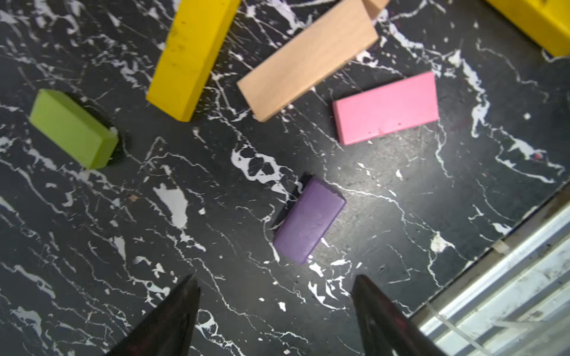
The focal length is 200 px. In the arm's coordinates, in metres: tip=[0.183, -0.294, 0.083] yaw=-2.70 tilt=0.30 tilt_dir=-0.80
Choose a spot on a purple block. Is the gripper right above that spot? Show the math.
Purple block: at (308, 220)
Going straight down, the gripper lands at: (287, 229)
Offset right in the image ≈ 0.016 m
Offset up in the image ≈ 0.007 m
Image right, in the arm's axes = (cos(yaw), sin(yaw)) = (cos(-2.70), sin(-2.70)) = (-0.904, -0.427)
Image up, in the arm's axes = (-sin(yaw), cos(yaw)) = (0.427, -0.904)
Move = offset right * image right + offset up * image up = 0.016 * (-0.904, -0.427) + 0.007 * (0.427, -0.904) = (-0.011, -0.013) m
New position = tip + move = (0.183, -0.294) + (-0.011, -0.013) = (0.172, -0.307) m
Distance to move = sqrt((-0.011)^2 + (-0.013)^2) = 0.017 m
Lined up (within 0.02 m)? 0.017 < 0.02, so yes
